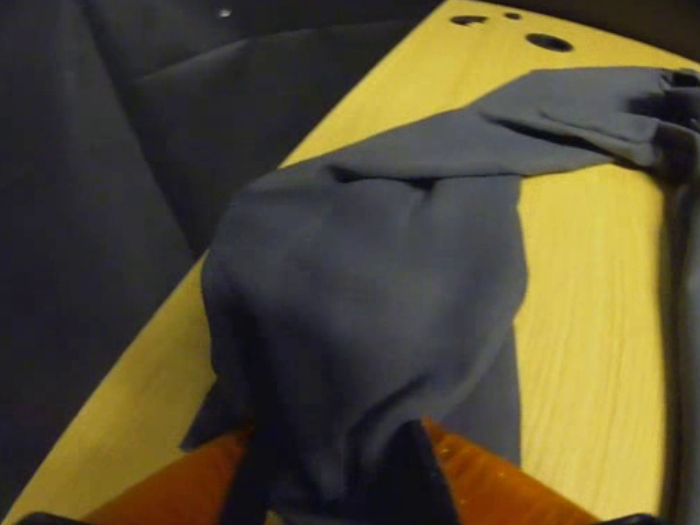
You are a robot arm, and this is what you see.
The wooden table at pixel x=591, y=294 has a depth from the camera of 18.8cm.
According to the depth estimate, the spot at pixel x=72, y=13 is 34.3cm from the camera.
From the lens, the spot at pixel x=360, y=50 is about 54.8cm away.
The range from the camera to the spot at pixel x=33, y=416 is 48.7cm.
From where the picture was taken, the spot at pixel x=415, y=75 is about 35.0cm away.
